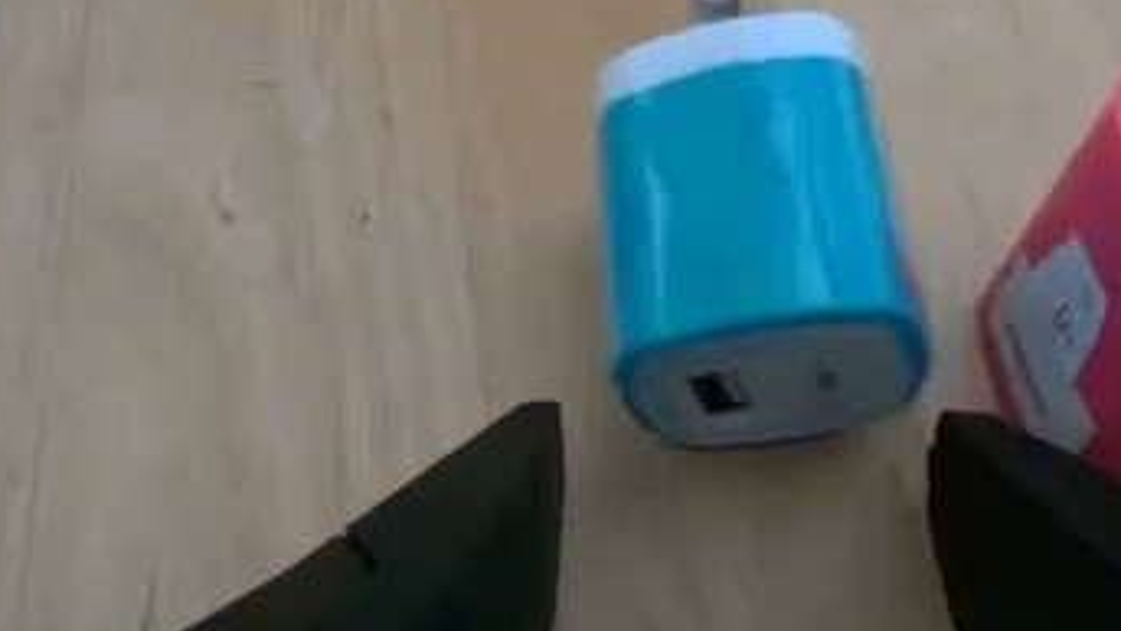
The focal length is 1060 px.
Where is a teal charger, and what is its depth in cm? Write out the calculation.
Position in the image: (756, 233)
Edge pixels: (604, 230), (886, 174)
Apparent size = √((886 - 604)² + (230 - 174)²) = 288 px
True size ≈ 2.7 cm
Distance = focal length × true size / apparent size = 1060 × 2.7 / 288 = 9.9 cm
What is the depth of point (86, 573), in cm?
10.3
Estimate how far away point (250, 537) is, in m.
0.106
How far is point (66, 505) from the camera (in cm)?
10.6
